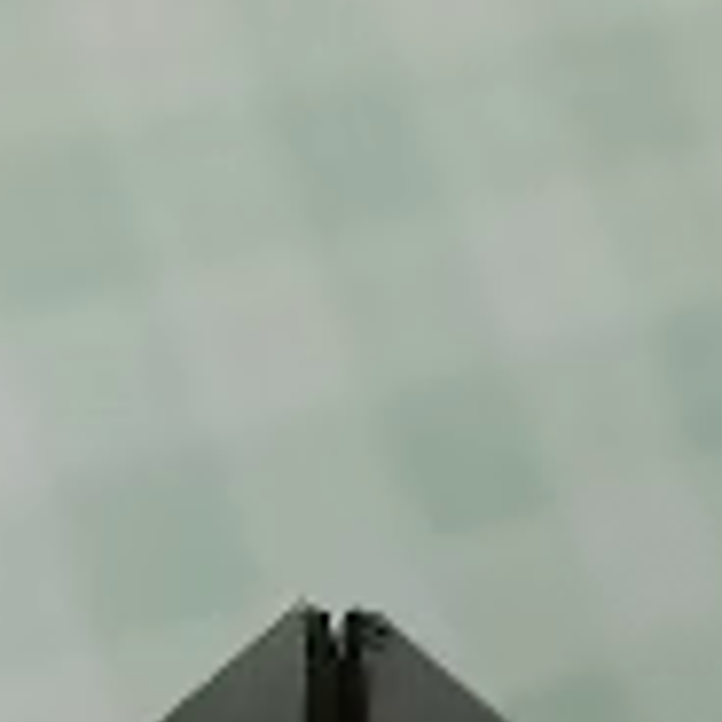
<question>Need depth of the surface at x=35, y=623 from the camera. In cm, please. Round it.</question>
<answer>Along the camera's viewing axis, the surface at x=35, y=623 is 40 cm out.</answer>
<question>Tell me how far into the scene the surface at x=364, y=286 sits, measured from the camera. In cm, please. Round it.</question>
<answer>The surface at x=364, y=286 sits 43 cm from the camera.</answer>
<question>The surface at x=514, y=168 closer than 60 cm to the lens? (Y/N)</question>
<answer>Y</answer>
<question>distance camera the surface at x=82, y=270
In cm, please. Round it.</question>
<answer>The surface at x=82, y=270 sits 41 cm from the camera.</answer>
